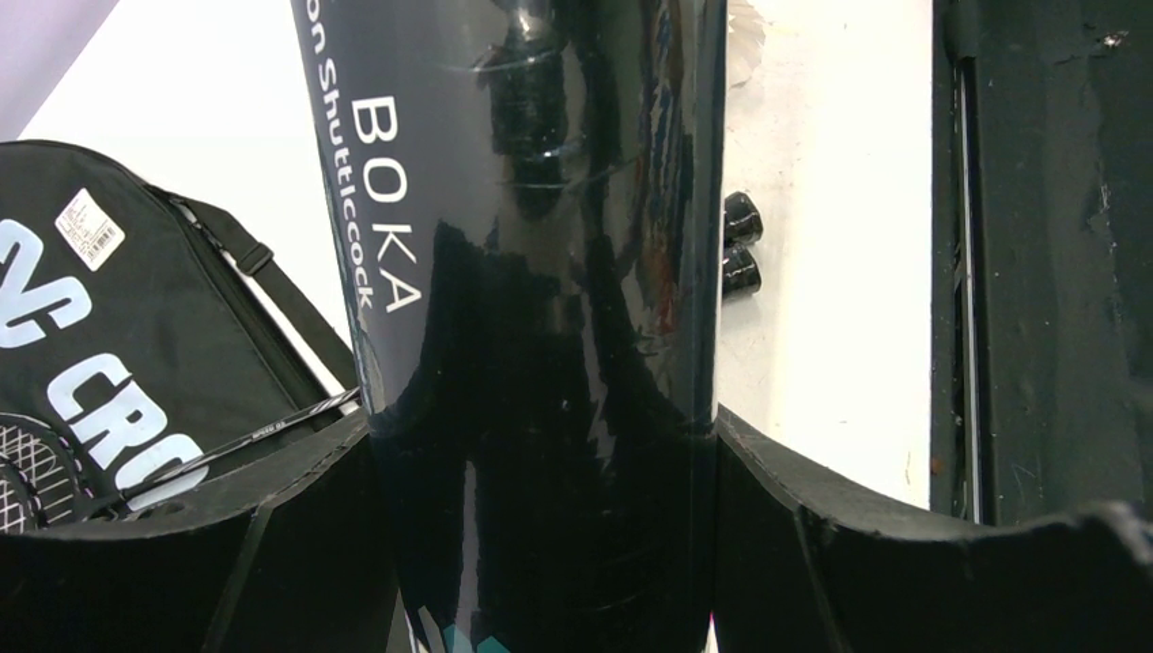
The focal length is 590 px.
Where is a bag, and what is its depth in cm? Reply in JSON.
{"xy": [154, 366], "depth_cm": 37.2}
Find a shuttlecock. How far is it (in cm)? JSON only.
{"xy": [751, 33], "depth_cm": 42.0}
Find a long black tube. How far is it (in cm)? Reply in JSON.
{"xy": [518, 116], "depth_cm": 7.4}
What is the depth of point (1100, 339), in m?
0.303
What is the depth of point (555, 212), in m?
0.079
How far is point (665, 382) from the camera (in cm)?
9.1
